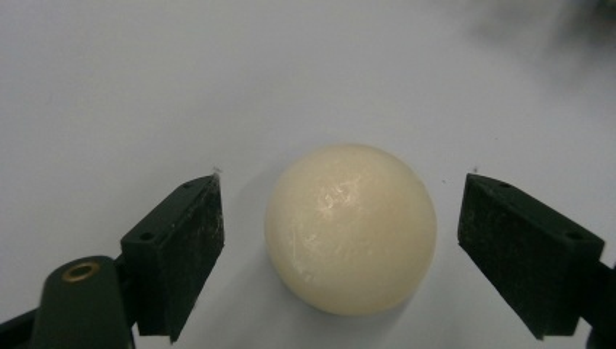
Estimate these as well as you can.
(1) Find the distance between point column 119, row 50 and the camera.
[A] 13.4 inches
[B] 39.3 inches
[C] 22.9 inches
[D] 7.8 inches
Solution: [D]
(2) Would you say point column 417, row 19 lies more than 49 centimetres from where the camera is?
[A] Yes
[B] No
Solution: [B]
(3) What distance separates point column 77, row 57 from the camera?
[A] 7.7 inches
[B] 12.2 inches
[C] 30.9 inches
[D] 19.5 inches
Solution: [A]
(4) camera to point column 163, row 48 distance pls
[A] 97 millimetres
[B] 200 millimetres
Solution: [B]
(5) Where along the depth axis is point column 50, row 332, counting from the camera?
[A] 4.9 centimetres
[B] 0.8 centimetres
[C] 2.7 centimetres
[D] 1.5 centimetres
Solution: [A]
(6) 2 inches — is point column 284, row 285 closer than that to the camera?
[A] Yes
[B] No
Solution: [B]
